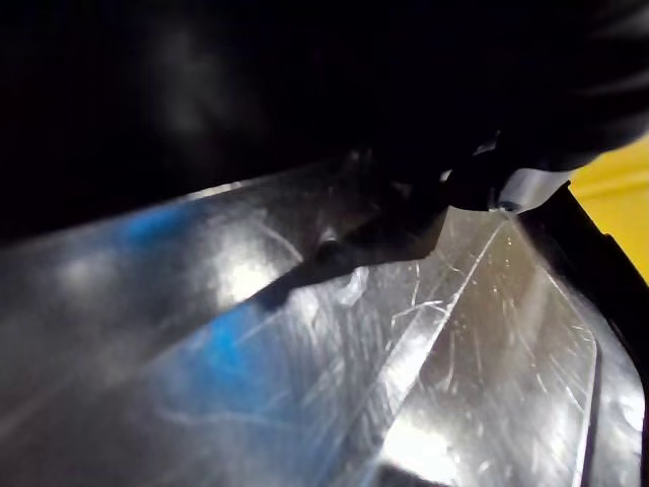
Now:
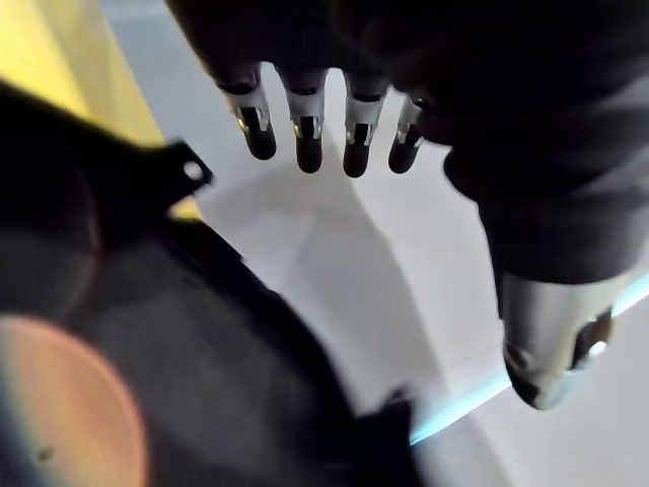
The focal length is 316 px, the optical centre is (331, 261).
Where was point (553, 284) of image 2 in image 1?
on the gripper
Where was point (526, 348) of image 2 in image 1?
on the gripper
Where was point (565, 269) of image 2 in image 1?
on the gripper
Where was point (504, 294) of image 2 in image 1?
on the gripper
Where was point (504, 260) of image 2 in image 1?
on the gripper
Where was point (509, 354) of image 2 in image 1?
on the gripper
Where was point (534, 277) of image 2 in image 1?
on the gripper
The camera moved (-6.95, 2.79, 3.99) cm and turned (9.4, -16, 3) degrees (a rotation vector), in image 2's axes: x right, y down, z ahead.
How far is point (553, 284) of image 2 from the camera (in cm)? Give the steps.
Same point in image 1: it moves with the camera, so can't triangulate
Depth ≈ 6.7 cm
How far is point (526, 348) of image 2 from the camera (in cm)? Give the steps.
Same point in image 1: it moves with the camera, so can't triangulate
Depth ≈ 8.4 cm
